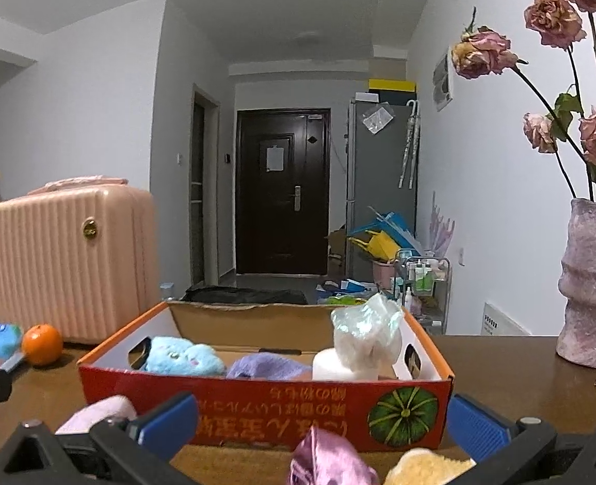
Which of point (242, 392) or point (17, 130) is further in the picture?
point (17, 130)

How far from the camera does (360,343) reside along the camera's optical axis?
0.29 metres

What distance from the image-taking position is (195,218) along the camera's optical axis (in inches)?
154.69

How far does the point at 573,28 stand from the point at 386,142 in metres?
2.73

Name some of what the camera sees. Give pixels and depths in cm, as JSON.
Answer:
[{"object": "box wall", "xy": [272, 416], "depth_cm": 28.4}, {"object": "purple satin pouch", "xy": [328, 471], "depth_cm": 19.9}]

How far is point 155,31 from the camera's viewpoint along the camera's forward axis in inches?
100.83

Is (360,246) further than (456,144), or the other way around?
(360,246)

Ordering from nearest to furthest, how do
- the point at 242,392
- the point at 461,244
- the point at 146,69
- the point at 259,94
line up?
the point at 242,392 < the point at 461,244 < the point at 146,69 < the point at 259,94

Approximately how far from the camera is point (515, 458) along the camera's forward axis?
60 millimetres

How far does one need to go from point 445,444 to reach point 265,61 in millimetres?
4861

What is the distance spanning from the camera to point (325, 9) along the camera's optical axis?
3.01 meters

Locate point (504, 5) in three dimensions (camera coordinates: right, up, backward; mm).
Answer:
(763, 972, -1133)

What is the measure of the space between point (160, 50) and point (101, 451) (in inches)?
125.09

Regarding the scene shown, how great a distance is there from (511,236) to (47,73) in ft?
12.03

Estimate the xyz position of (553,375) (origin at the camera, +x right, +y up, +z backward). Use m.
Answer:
(0.342, -0.166, -0.408)

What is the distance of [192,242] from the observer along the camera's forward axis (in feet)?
12.40

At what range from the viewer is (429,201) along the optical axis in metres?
2.55

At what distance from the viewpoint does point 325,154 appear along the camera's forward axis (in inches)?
188.03
